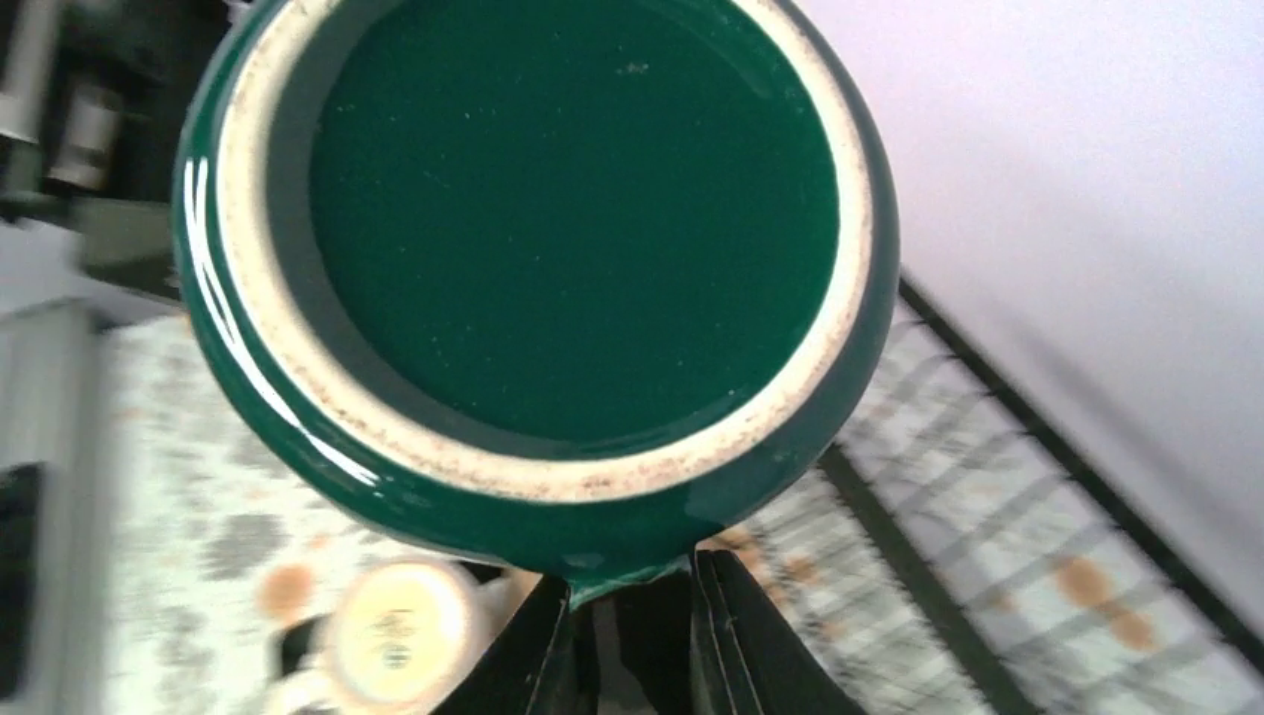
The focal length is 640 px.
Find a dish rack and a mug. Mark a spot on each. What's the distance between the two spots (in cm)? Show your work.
Dish rack: pixel (981, 589), depth ≈ 47.9 cm
Mug: pixel (537, 245), depth ≈ 7.7 cm
Gap across the image ≈ 33.0 cm
Depth gap = 47.9 - 7.7 = 40.2 cm
Distance = sqrt(gap across the image^2 + depth gap^2) = sqrt(33.0^2 + 40.2^2) = 52.0 cm
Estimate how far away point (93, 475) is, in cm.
54.7
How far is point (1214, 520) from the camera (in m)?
0.40
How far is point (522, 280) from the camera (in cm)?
7.5
